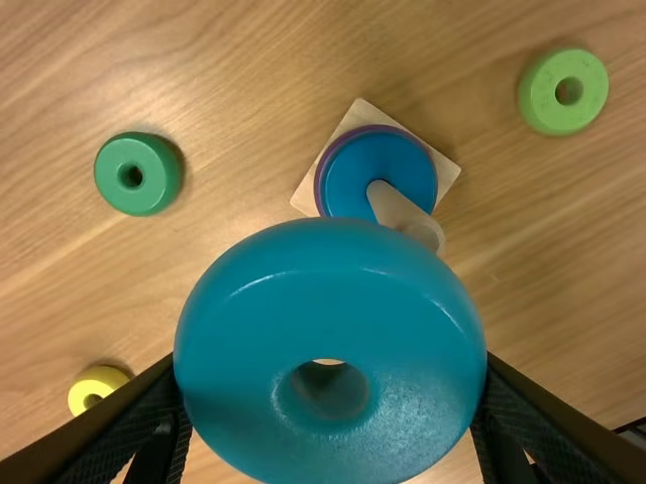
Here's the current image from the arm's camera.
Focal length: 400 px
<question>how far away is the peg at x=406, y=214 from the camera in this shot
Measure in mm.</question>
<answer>~109 mm</answer>
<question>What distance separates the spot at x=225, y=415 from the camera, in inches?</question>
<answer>~3.0 in</answer>
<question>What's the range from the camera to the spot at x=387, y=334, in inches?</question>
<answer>~2.7 in</answer>
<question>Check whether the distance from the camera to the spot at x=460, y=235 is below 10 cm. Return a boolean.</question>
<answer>false</answer>
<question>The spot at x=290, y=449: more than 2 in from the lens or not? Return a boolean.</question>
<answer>true</answer>
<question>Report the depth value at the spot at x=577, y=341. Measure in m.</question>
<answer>~0.304 m</answer>
